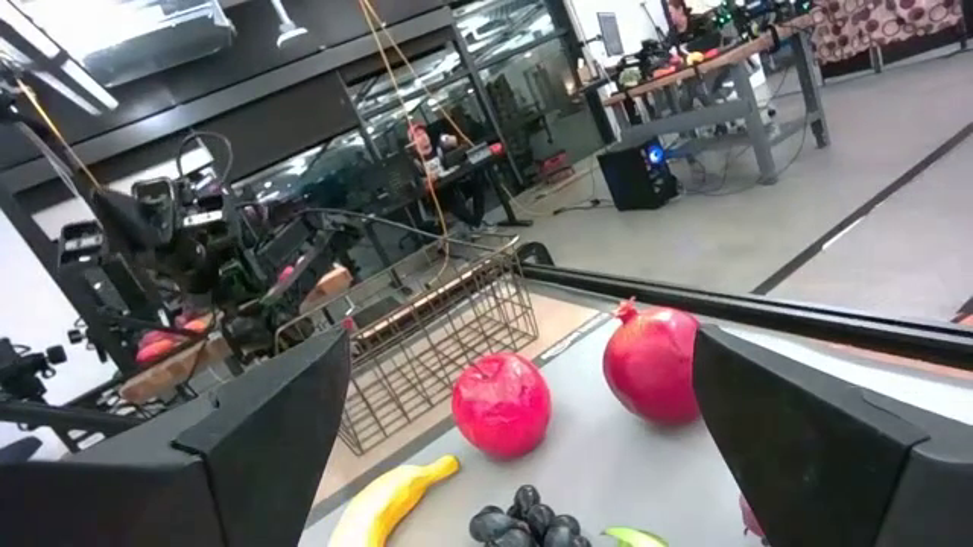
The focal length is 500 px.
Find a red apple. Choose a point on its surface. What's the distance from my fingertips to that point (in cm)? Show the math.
Where the fingertips would meet: pixel (531, 352), depth ≈ 10.9 cm
Red apple: pixel (502, 394), depth ≈ 38.3 cm
Forward = object depth − fingertip depth = 38.3 − 10.9 = 27.4 cm
Right of the fingertips ≈ 0.4 cm
Down from the fingertips ≈ 7.9 cm
Straight-line distance = √(forward² + right² + down²) = √(27.4² + 0.4² + 7.9²) = 28.5 cm
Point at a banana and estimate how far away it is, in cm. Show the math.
Pixel: (389, 496)
Opposite edges: (372, 482), (405, 515)
Span in pixels = √((405 − 372)² + (515 − 482)²) = 47 px
Real span ≈ 3.6 cm
Distance = focal length × real span ÷ span in pixels = 500 × 3.6 ÷ 47 = 38.3 cm
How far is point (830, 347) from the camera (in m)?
0.355
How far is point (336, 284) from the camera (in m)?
1.685
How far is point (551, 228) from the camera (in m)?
4.157
